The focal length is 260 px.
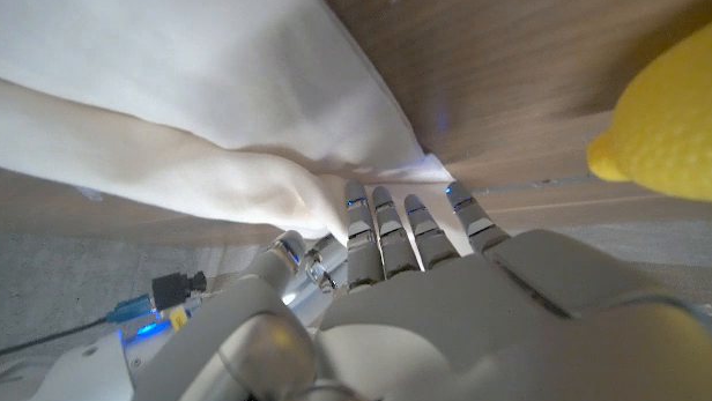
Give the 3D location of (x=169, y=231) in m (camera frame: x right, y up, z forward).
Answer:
(-0.423, -0.066, 0.577)

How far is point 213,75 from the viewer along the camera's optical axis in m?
0.116

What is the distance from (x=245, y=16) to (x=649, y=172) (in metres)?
0.156

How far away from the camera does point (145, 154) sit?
13.9 cm

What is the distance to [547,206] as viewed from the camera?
1.068 ft

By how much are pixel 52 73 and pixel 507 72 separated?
0.201 m

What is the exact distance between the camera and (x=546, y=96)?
5.22 inches

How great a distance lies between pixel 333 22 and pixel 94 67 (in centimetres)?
10.6

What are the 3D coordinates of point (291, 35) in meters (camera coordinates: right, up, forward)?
(-0.024, 0.057, 0.098)

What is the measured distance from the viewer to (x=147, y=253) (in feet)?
2.833

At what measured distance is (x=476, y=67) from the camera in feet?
0.379

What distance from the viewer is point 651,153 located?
0.093 m

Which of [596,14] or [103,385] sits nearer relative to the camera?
[596,14]

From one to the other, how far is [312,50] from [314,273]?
0.692 feet

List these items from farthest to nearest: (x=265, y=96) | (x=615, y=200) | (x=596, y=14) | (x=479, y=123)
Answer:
(x=615, y=200)
(x=479, y=123)
(x=265, y=96)
(x=596, y=14)

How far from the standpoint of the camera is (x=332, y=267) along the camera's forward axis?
0.277 m
